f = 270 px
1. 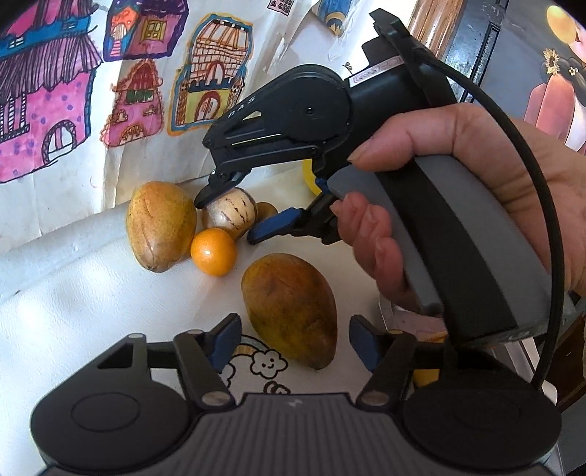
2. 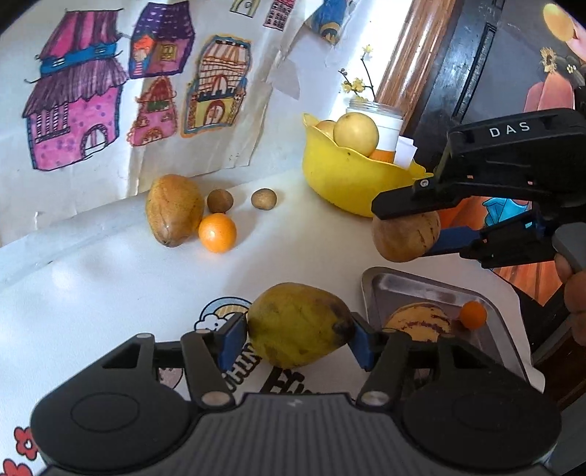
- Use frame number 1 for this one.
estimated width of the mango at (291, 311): 4.9 cm.
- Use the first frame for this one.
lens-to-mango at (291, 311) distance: 13.8 cm.
